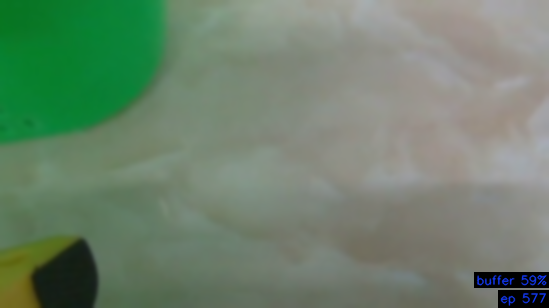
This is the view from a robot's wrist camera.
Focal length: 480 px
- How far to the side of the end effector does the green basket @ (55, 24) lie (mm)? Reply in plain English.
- 60 mm to the left.
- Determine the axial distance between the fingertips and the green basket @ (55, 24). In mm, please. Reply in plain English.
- About 29 mm, forward only.
